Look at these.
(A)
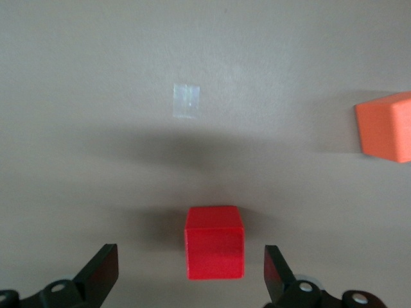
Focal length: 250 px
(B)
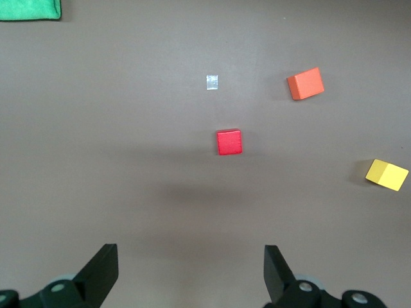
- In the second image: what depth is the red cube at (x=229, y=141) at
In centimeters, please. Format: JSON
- {"answer_cm": 52.0}
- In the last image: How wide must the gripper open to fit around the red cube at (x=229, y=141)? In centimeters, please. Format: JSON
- {"answer_cm": 5.2}
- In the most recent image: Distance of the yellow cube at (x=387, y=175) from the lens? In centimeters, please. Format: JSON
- {"answer_cm": 51.6}
